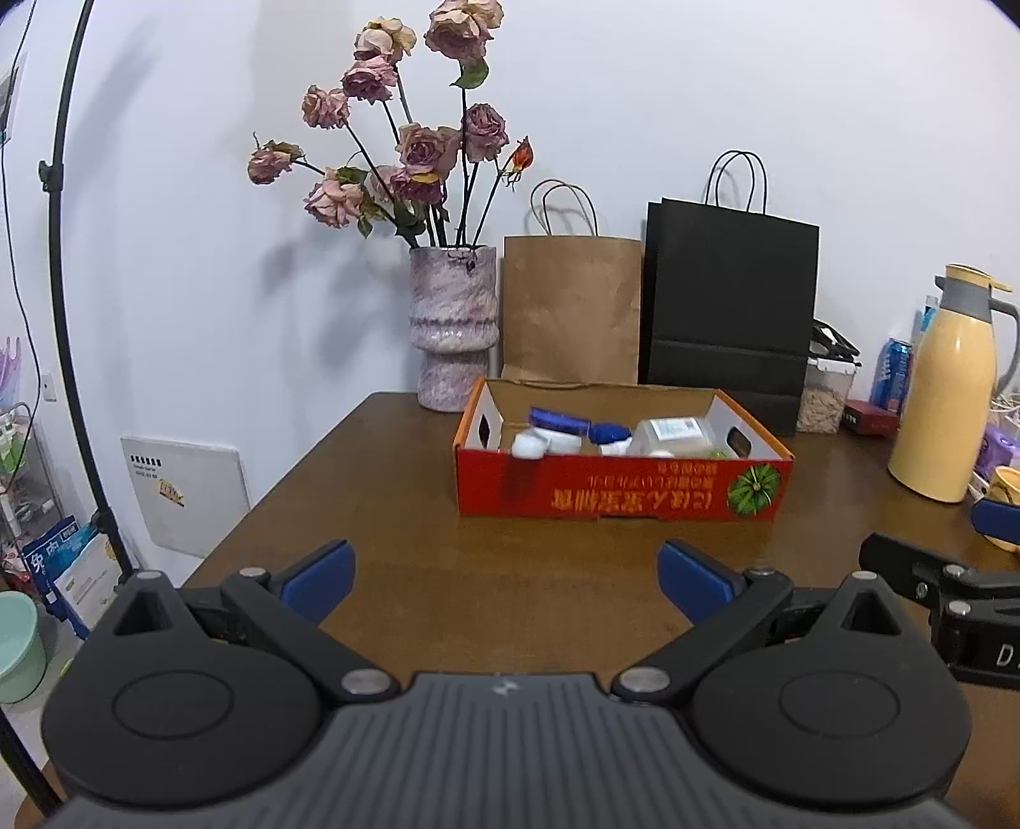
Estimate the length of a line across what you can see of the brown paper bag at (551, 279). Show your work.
Actual span ≈ 20.4 cm
Edges: (503, 278), (640, 283)
Span in the image = √((640 − 503)² + (283 − 278)²) = 137 px
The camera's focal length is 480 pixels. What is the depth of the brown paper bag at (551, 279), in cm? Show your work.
Distance from the camera = focal length × actual span ÷ span in the image = 480 × 20.4 ÷ 137 = 71.5 cm
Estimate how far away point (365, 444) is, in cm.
58.2
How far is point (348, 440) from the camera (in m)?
0.591
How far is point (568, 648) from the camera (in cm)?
28.8
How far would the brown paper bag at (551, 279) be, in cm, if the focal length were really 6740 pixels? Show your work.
Distance from the camera = focal length × actual span ÷ span in the image = 6740 × 20.4 ÷ 137 = 1003.6 cm
